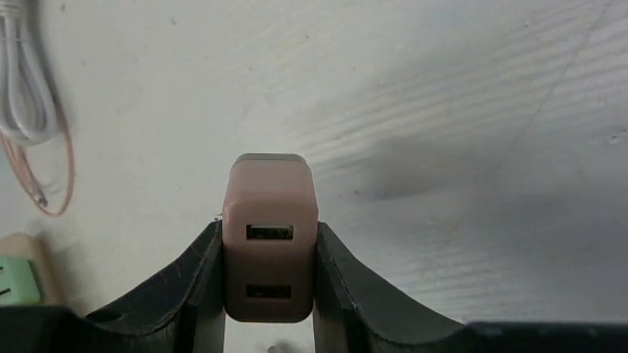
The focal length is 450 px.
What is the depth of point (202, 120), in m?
0.24
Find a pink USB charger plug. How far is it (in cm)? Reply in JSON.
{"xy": [268, 235], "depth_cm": 12.4}
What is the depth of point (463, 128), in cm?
15.6
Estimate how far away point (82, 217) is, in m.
0.35
